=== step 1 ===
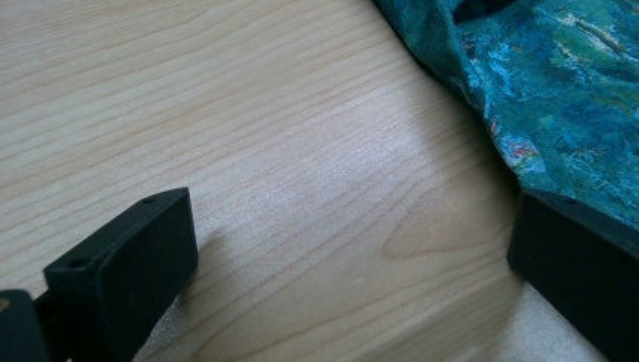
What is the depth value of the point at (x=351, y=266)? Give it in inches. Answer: 3.8 in
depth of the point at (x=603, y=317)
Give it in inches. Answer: 2.5 in
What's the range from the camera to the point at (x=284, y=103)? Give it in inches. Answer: 4.8 in
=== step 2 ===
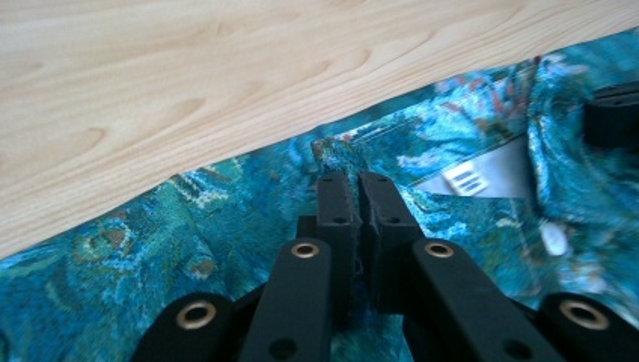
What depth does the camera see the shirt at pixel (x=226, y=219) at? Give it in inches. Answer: 4.3 in
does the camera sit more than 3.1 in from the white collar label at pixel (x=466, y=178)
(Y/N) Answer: Y
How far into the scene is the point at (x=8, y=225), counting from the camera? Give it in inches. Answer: 5.1 in
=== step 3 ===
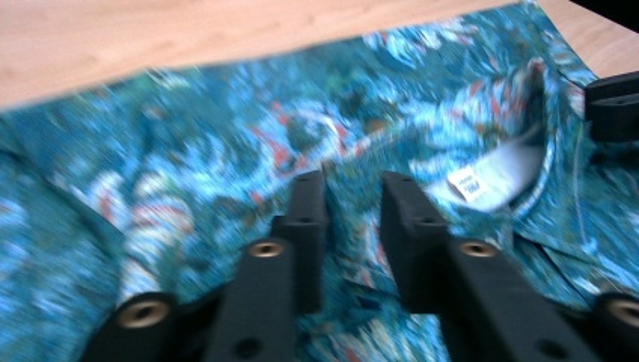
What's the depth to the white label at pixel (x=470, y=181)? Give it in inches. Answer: 7.2 in
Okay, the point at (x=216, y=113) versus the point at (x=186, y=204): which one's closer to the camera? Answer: The point at (x=186, y=204)
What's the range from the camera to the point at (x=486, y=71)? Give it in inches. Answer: 9.6 in
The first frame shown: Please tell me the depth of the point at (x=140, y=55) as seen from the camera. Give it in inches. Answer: 5.3 in
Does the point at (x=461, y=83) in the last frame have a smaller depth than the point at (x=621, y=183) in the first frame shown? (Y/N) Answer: N
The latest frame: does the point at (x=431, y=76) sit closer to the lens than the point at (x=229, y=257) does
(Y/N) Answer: N
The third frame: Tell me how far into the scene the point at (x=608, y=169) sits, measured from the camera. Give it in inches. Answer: 8.1 in
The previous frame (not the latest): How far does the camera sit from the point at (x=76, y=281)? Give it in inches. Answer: 3.2 in
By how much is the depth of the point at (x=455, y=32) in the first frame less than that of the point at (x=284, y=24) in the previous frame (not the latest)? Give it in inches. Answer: 4.9 in
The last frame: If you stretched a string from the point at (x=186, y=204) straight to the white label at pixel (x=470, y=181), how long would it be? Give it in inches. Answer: 5.9 in
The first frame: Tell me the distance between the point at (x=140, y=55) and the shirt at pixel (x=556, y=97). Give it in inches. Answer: 6.5 in
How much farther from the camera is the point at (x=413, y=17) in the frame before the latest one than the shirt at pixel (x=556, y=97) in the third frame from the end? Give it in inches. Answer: 5.5 in
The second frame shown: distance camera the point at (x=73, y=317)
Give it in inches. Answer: 3.1 in
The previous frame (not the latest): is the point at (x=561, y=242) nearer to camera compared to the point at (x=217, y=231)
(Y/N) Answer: N
